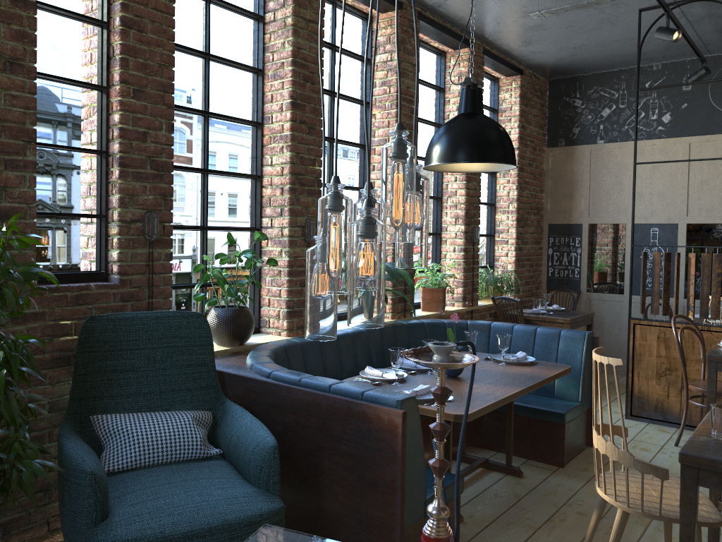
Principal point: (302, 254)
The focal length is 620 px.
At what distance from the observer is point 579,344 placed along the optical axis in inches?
168

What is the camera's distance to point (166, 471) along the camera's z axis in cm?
246

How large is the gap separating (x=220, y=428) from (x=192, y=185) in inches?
58.8

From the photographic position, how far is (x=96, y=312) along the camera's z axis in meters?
2.89

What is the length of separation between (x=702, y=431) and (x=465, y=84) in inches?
82.0

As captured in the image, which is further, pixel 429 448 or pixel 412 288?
pixel 412 288

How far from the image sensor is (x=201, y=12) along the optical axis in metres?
3.67

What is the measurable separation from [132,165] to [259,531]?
1799mm

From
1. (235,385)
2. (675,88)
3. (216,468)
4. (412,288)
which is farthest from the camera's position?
(675,88)

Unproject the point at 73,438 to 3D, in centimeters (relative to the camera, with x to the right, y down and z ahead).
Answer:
(-87, 70, 238)

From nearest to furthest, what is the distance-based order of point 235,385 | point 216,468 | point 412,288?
1. point 216,468
2. point 235,385
3. point 412,288

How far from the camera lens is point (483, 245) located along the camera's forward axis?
6.71 m

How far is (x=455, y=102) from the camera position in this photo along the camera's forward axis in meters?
5.79

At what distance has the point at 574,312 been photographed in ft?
20.8

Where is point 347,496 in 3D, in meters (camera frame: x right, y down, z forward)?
(0.19, 1.00, 2.56)

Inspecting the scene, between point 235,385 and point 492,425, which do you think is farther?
point 492,425

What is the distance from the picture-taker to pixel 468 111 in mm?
3497

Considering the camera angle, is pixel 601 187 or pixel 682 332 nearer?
pixel 682 332

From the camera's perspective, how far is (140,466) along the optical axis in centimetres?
252

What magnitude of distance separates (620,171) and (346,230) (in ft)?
20.8

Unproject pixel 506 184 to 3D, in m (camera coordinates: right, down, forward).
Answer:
(2.22, -0.76, 6.73)

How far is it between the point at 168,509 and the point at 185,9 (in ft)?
8.92

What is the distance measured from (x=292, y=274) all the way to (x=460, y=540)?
1.76 meters
